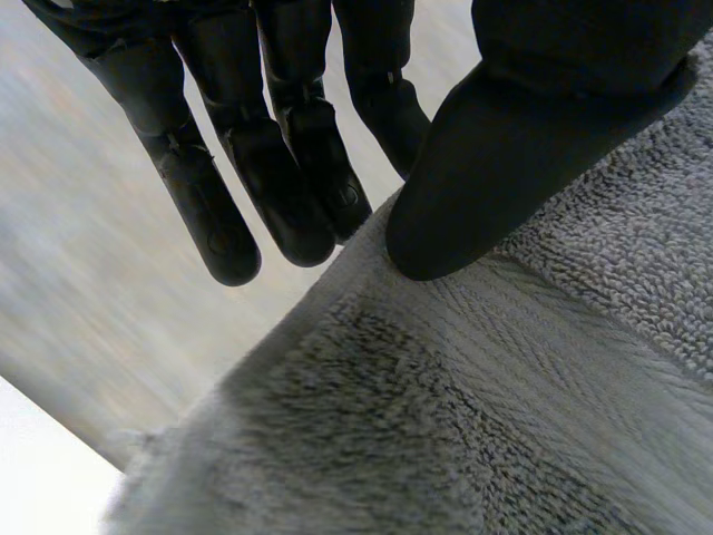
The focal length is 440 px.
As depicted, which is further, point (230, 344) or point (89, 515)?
point (230, 344)

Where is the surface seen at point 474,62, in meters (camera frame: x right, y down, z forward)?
(0.180, -0.322, 0.672)

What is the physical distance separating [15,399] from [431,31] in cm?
72.1

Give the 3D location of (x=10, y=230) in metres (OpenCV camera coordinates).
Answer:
(-0.398, -0.047, 0.496)

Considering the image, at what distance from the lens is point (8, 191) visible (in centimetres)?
49.3

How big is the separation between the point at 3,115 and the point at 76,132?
7.1 cm

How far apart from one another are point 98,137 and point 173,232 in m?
0.138

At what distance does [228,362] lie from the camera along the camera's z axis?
585 millimetres

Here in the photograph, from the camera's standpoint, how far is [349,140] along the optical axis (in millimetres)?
618

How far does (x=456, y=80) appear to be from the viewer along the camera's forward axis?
26.17 inches

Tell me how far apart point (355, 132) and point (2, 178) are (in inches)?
16.91

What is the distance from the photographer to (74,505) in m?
0.437

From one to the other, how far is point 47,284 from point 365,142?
44.3 centimetres

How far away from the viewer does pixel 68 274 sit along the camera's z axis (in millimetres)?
518

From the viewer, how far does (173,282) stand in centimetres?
55.6

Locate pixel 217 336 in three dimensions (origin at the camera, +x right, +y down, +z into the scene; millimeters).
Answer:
(-185, 86, 578)

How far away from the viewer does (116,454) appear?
0.547 m

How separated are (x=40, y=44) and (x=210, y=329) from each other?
383mm

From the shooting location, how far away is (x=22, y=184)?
1.631 feet
